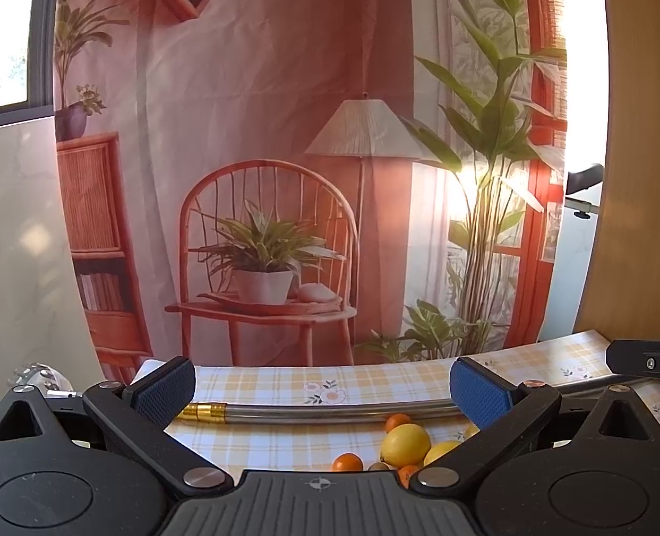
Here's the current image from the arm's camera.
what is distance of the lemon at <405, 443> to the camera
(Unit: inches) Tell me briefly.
The lemon at <405, 443> sits about 17.0 inches away.
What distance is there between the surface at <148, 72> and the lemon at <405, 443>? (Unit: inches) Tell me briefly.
They're about 33.7 inches apart.
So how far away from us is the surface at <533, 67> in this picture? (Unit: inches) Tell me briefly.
Roughly 28.5 inches from the viewpoint.
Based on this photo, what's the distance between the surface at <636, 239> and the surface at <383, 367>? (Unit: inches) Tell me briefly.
I'd say 22.8 inches.
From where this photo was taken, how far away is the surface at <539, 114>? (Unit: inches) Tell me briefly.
30.0 inches.
